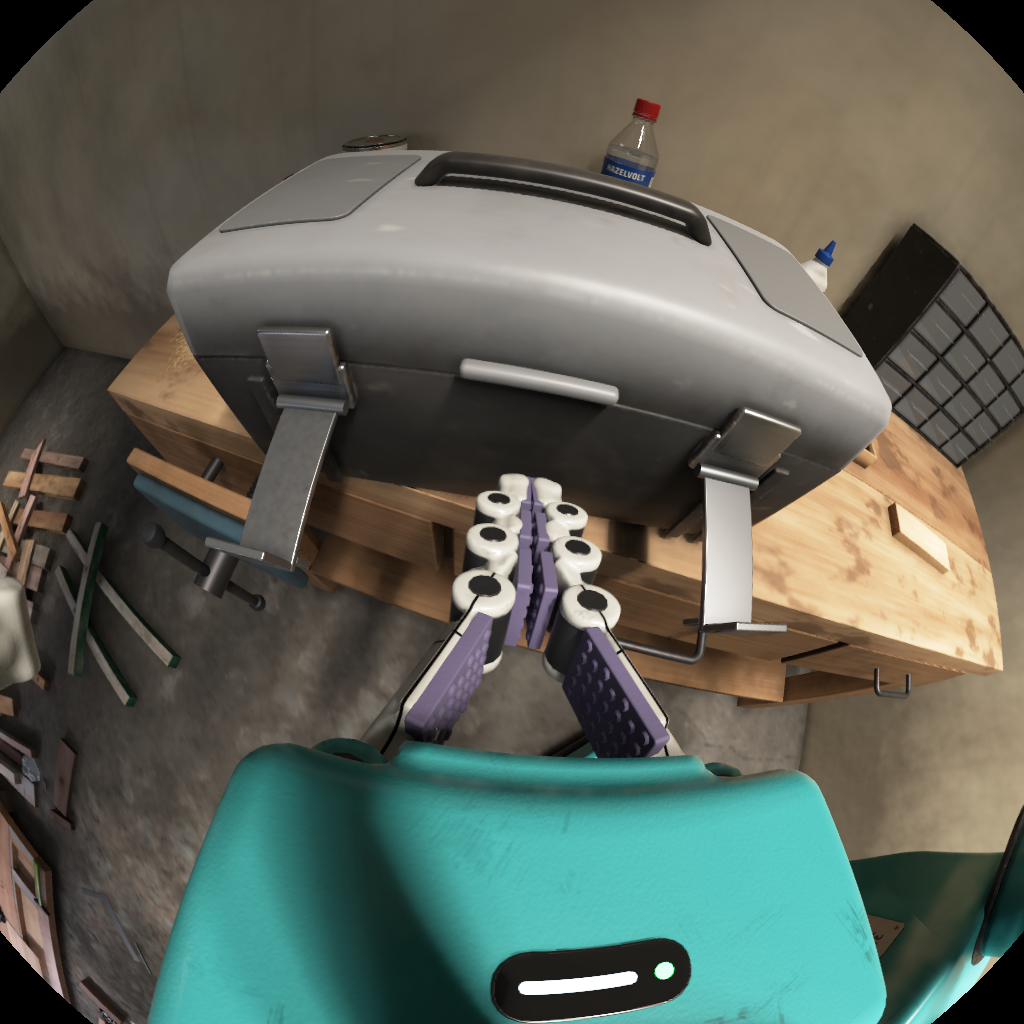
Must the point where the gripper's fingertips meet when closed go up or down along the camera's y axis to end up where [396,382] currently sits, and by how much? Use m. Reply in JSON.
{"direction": "up", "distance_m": 0.065}

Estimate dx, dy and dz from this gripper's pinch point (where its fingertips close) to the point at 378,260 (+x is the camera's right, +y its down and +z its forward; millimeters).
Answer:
(-56, -98, -26)

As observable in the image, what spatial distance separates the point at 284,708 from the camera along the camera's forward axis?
85.6 centimetres

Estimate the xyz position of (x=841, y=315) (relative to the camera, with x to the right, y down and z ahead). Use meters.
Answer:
(0.645, -0.385, 0.524)

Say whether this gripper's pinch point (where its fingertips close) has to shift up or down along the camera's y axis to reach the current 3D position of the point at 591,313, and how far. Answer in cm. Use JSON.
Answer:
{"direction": "up", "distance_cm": 7.7}

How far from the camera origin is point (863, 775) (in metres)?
0.642

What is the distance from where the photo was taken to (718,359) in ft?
0.464

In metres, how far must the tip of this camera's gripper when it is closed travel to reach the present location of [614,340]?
0.079

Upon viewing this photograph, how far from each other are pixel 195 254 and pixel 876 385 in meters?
0.351

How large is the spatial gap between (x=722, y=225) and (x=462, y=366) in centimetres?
21.6

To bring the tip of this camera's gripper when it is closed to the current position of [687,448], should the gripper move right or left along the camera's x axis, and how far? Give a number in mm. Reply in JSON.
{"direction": "right", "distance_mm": 87}

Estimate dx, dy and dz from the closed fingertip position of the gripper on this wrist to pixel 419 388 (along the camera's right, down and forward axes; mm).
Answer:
(-49, -62, 30)

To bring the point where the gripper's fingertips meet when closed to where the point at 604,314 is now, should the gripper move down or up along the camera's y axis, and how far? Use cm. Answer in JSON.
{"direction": "up", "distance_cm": 7.7}

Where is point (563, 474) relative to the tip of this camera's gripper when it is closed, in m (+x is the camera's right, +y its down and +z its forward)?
(0.025, -0.026, 0.087)

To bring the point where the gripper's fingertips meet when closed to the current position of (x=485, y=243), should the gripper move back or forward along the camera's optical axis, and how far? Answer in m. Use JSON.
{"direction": "back", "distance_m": 0.019}

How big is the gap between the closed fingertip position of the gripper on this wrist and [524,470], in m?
0.093

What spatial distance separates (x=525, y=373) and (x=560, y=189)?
0.132 m

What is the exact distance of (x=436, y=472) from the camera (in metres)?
0.253

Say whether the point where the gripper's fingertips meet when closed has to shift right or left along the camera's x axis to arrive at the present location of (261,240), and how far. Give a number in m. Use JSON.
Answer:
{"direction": "left", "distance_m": 0.117}

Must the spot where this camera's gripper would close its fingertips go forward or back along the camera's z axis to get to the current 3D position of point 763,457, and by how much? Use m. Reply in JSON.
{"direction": "forward", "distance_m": 0.030}
